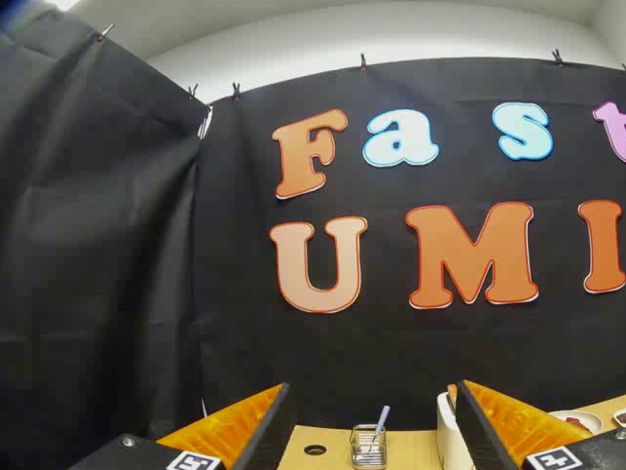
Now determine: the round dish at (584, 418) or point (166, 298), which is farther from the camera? Point (166, 298), by depth.
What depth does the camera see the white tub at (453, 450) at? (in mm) I'd say 391 mm.
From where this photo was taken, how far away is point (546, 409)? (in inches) It's about 21.5 in away.
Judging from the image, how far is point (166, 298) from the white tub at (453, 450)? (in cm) Around 87.7 cm, point to point.
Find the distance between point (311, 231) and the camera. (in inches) Its depth is about 35.3 in.
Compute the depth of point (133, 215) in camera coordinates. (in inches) Roughly 34.7 in from the viewpoint.
